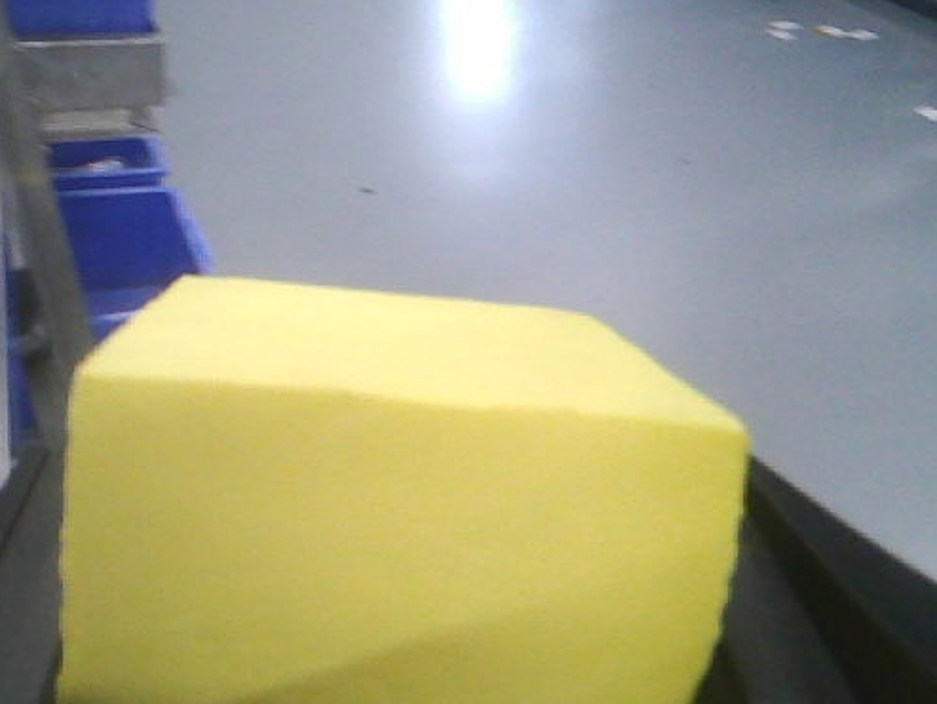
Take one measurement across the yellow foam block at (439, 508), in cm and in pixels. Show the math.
Actual size: about 5.5 cm
Edge pixels: (65, 508), (742, 508)
Size in pixels = 742 - 65 = 677 px
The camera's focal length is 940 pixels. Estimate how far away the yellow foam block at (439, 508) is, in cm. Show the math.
Distance = focal length * actual size / size in pixels = 940 * 5.5 / 677 = 7.6 cm
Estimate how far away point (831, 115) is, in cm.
211.3
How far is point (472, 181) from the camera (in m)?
1.979
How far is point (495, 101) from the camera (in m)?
2.252
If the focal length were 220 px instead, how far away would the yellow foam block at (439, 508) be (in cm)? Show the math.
Distance = focal length * actual size / size in pixels = 220 * 5.5 / 677 = 1.8 cm
